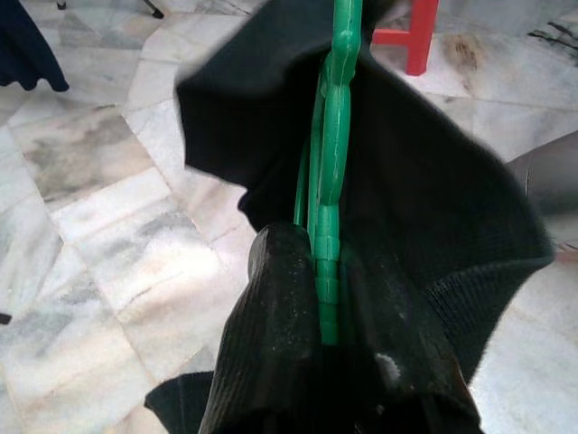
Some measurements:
Q: If I'm looking through this camera, how far away is the point at (16, 169) (centimetres)? Round it.
A: 107 cm.
Q: between the point at (135, 333) and the point at (105, 193) which is further from camera
A: The point at (105, 193), by depth.
Q: In this photo, does the point at (60, 248) lie less than 40 cm from the point the shot was taken from? Reply YES or NO.
A: NO.
Q: what depth is the point at (470, 109) at
(Unit: centimetres) Round it.
A: 105 cm.
Q: Estimate the distance between the camera and the point at (420, 267). (Unit: centimetres) Round it.
A: It's 9 cm away.
Q: Tell me the distance from the viewpoint to the point at (92, 187). (Unit: centimetres) Round it.
A: Its depth is about 103 cm.
